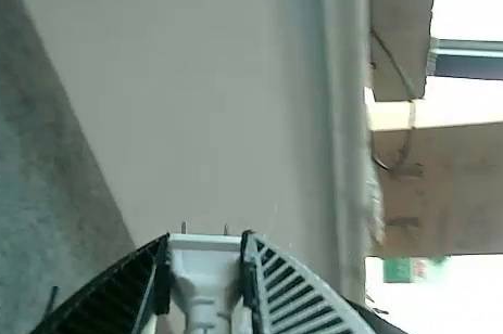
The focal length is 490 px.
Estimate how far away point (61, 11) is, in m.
0.40
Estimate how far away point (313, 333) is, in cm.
9.4
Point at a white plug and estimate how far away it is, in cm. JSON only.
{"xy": [203, 258], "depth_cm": 13.2}
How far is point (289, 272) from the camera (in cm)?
11.3
